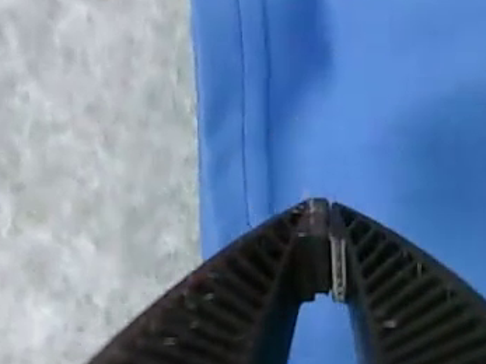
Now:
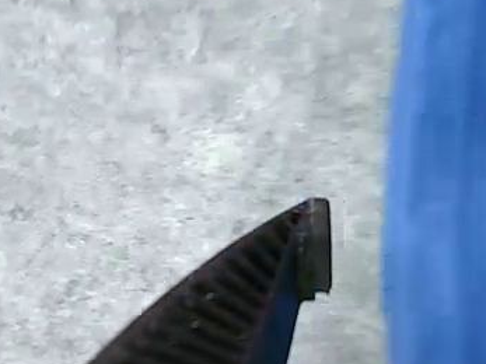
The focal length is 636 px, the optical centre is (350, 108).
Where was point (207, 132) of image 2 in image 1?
[28, 304]
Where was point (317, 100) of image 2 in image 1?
[129, 257]
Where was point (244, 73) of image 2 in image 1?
[57, 240]
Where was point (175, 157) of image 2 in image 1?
out of view
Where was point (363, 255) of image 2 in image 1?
out of view
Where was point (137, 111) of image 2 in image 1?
out of view
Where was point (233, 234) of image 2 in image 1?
out of view
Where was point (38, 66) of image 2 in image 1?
out of view
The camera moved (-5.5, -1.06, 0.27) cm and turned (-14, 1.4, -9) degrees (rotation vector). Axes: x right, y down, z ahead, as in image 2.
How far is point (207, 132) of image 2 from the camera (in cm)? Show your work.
Match in image 1: (28, 304)
Lens distortion: small
Corrected for the turn = (28, 304) rotated by (14, -1.4, 9) degrees = (5, 93)
Parallax in x = 5 - 207 = -202 px
Pixels from centre = 5 - 350 = -345 px
Depth = (focal length * move right - pixels from centre * move ahead) / parallax = (636 * (-5.5) - (-345) * 0.27) / (-202) = (-3498 - (-93.15)) / (-202) = -3404.85 / (-202) = 16.9 cm
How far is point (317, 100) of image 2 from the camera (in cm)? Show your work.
Match in image 1: (129, 257)
Lens distortion: small
Corrected for the turn = (129, 257) rotated by (14, -1.4, 9) degrees = (108, 63)
Parallax in x = 108 - 317 = -209 px
Pixels from centre = 108 - 350 = -242 px
Depth = (focal length * move right - pixels from centre * move ahead) / parallax = (636 * (-5.5) - (-242) * 0.27) / (-209) = (-3498 - (-65.34)) / (-209) = -3432.66 / (-209) = 16.4 cm
